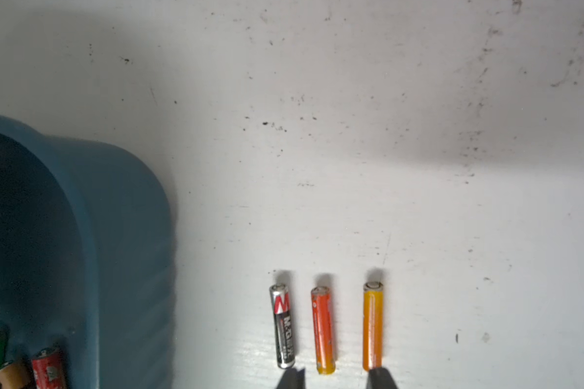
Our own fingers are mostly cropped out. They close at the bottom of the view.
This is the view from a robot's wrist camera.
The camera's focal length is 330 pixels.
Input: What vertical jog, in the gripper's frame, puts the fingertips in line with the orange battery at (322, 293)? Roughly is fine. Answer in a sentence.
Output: You'd move 3 cm down.
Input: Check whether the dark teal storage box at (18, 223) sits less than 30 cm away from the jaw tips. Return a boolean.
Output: True
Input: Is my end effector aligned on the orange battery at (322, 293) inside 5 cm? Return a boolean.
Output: True
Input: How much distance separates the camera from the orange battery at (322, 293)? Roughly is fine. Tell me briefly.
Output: 17 cm or so.
